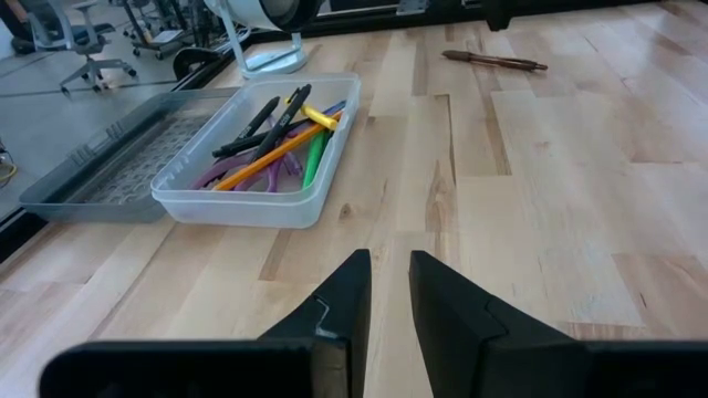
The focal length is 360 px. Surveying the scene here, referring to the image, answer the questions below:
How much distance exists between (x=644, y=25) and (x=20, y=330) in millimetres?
721

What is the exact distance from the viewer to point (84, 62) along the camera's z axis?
3.314 meters

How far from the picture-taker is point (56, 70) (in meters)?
3.658

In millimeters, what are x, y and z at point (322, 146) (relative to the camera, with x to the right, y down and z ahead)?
(-32, -51, 330)

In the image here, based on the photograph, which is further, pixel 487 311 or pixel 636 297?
pixel 636 297

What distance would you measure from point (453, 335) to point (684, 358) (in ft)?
0.129

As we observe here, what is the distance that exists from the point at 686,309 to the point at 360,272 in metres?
0.199

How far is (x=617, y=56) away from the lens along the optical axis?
0.415 m

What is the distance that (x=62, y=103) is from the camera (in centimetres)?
295.0

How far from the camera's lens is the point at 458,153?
317 millimetres

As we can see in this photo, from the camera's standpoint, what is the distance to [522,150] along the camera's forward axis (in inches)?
11.99

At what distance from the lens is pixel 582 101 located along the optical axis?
35.3 centimetres

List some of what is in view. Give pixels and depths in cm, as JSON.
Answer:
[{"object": "box", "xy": [315, 197], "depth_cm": 25.9}]

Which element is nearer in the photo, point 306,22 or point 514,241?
point 514,241

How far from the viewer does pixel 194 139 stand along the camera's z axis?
0.320 meters

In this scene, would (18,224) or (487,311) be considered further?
(18,224)

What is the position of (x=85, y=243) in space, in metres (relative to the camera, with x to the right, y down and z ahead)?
(-0.225, 0.034, 0.294)

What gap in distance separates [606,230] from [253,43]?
0.641m
